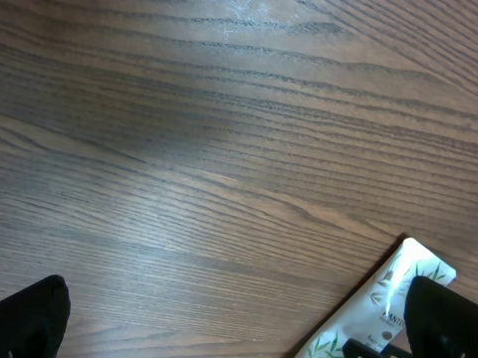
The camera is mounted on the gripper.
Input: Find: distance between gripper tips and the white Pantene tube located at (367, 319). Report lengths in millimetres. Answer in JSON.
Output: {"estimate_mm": 280}
